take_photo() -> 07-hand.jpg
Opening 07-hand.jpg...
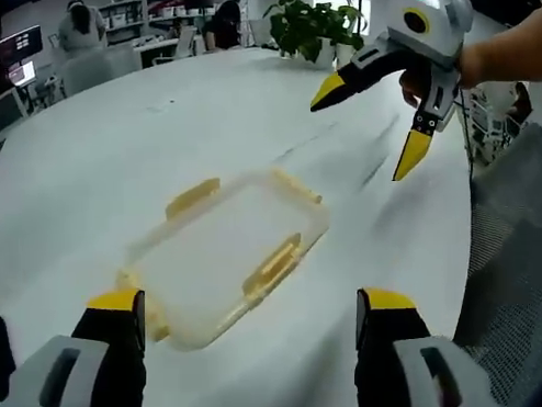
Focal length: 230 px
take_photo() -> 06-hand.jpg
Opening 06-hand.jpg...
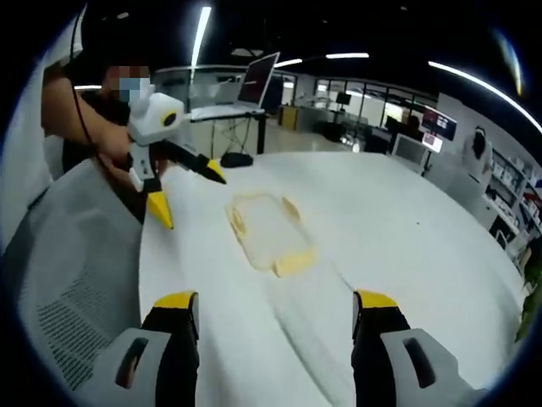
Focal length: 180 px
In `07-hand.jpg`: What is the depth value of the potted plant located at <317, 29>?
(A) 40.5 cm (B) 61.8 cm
B
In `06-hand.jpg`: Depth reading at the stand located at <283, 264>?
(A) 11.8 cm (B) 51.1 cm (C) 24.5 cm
C
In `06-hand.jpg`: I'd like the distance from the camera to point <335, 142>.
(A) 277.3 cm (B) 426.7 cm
B
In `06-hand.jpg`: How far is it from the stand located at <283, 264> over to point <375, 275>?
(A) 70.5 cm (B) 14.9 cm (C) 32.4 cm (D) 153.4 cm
B
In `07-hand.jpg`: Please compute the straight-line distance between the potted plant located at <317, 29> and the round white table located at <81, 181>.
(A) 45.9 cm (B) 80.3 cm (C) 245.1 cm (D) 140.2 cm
B
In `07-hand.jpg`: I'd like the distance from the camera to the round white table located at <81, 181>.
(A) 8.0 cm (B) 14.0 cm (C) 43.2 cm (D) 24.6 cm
D
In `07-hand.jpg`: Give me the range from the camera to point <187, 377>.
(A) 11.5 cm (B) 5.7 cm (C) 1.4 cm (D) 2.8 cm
A
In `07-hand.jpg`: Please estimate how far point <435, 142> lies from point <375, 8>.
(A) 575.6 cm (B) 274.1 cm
A
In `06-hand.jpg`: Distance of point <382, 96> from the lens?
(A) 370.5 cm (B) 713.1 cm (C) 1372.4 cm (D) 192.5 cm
A
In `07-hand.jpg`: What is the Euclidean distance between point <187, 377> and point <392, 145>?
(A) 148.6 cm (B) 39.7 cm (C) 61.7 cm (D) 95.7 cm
B
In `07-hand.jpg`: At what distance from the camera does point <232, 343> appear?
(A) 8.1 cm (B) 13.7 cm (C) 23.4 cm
B
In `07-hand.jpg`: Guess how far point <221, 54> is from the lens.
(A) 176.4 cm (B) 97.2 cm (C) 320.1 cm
B
